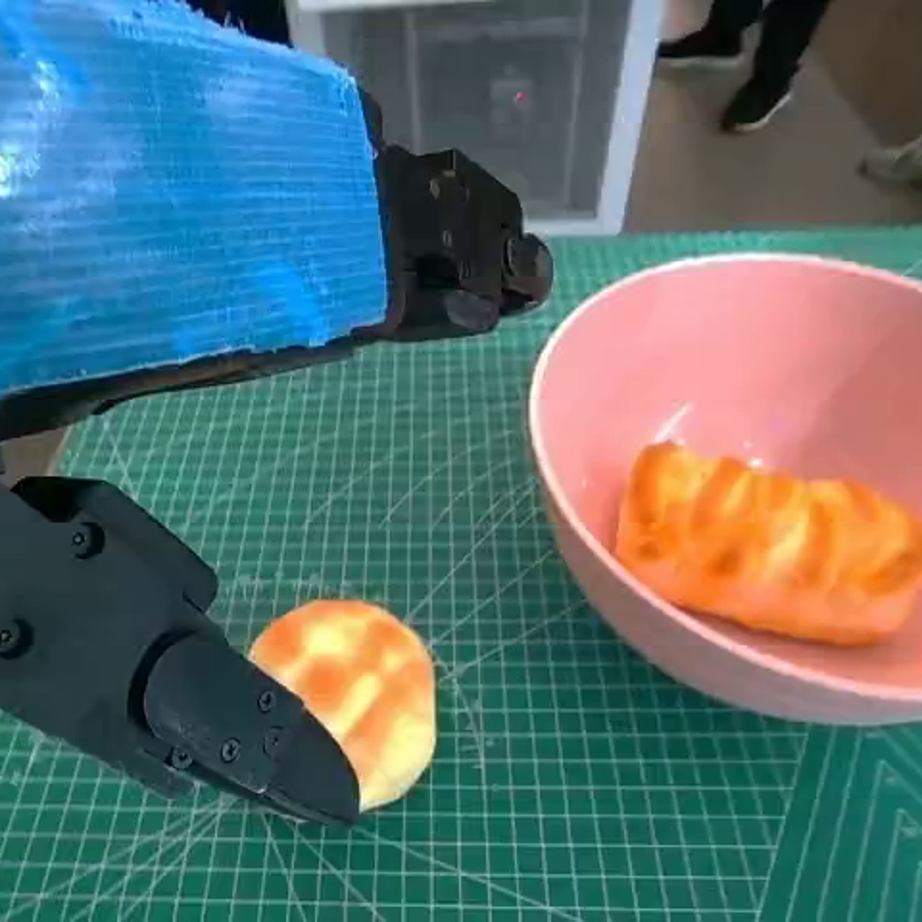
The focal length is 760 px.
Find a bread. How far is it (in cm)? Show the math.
Location: (759, 548)
Opposite edges: (756, 627), (788, 476)
Size in the image = √((788 - 756)² + (627 - 476)²) = 154 px
True size ≈ 5.8 cm
Depth = focal length · true size / size in the image = 760 · 5.8 / 154 = 28.6 cm
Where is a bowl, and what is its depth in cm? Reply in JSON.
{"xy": [805, 365], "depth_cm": 32.4}
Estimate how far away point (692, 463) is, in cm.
29.6
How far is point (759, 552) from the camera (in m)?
0.27
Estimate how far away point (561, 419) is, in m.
0.28
